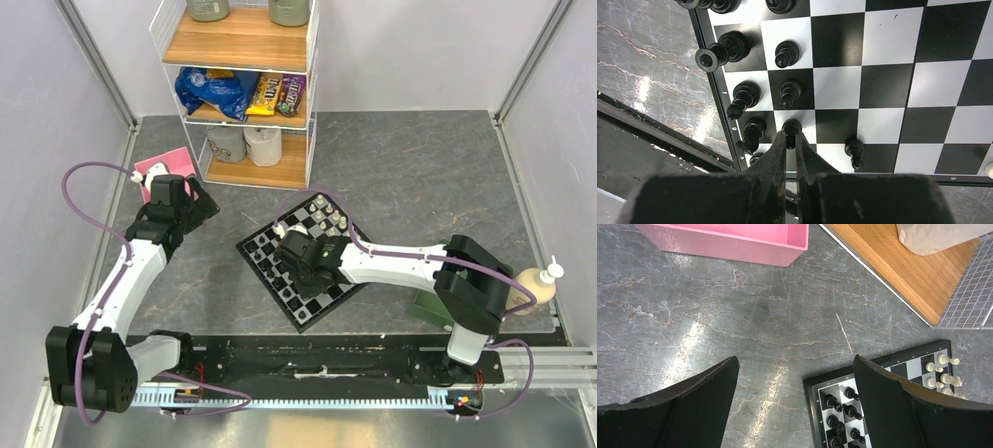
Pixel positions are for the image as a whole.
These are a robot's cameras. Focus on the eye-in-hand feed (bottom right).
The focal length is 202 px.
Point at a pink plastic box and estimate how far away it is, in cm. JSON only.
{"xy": [737, 243], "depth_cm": 18.9}
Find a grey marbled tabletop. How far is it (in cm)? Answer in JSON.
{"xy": [690, 317], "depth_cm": 23.7}
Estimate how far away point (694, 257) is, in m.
0.234
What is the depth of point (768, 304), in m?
0.265
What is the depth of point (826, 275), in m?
0.289
